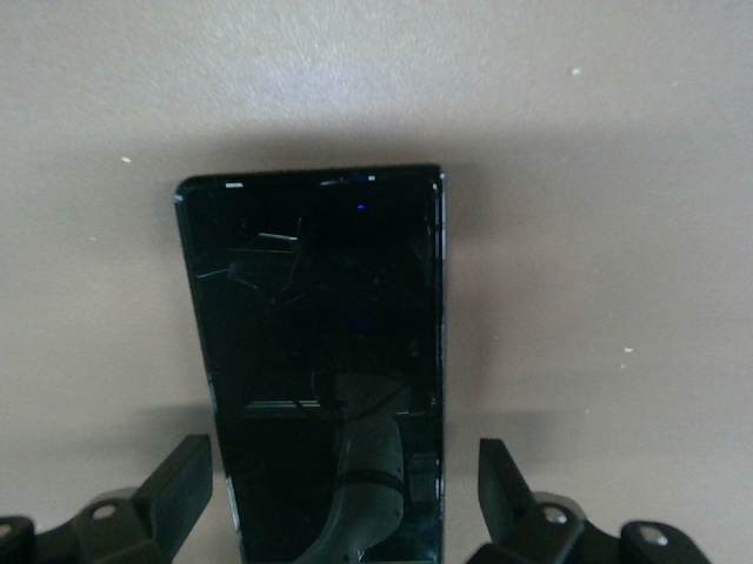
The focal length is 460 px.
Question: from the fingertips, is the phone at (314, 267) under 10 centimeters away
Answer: Yes.

